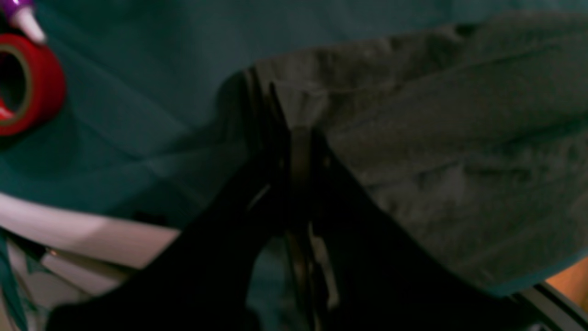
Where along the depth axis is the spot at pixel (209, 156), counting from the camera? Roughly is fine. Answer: Roughly 0.14 m from the viewpoint.
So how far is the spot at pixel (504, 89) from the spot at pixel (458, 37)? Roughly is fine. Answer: They're about 0.04 m apart.
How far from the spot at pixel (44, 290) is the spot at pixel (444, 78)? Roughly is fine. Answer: My estimate is 0.26 m.
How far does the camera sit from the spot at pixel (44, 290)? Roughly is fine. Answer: Somewhere near 0.14 m.
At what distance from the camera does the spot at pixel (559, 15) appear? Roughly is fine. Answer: It's about 0.13 m away.
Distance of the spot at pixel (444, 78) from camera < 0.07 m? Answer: no
